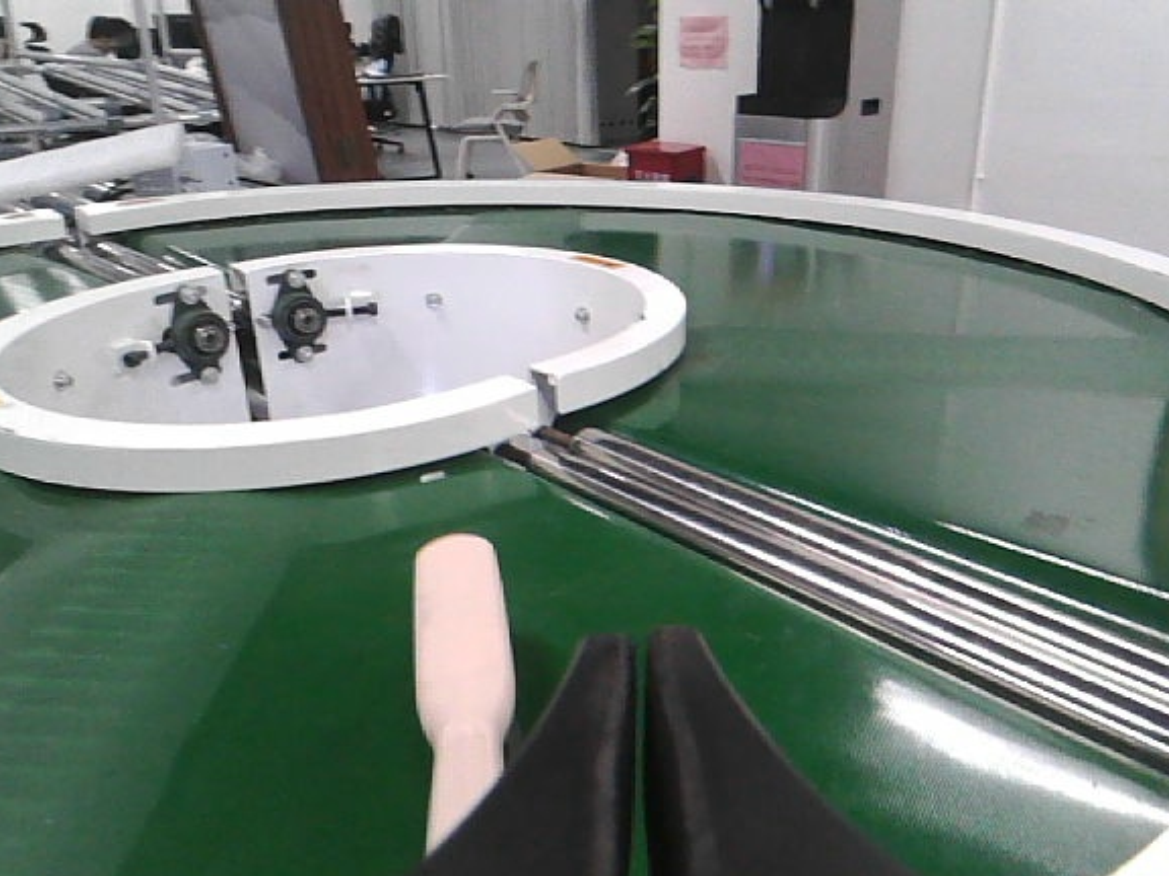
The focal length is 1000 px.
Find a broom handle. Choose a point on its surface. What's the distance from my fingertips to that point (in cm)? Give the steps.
Where the fingertips would meet: at (635, 705), depth ≈ 12.0 cm
Broom handle: at (465, 668), depth ≈ 38.7 cm
Forward = object depth − fingertip depth = 38.7 − 12.0 = 26.7 cm
Right of the fingertips ≈ -6.5 cm
Down from the fingertips ≈ 5.2 cm
Straight-line distance = √(forward² + right² + down²) = √(26.7² + (-6.5)² + 5.2²) = 28.0 cm
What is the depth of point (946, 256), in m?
1.280
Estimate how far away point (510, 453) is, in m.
0.729
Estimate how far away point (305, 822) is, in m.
0.395
